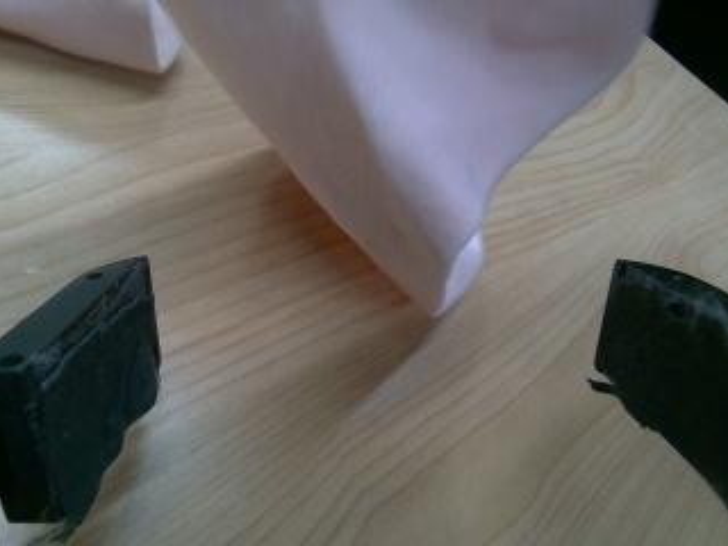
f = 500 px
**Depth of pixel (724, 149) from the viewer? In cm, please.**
35.3 cm

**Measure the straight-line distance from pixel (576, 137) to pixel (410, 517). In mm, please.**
220 mm

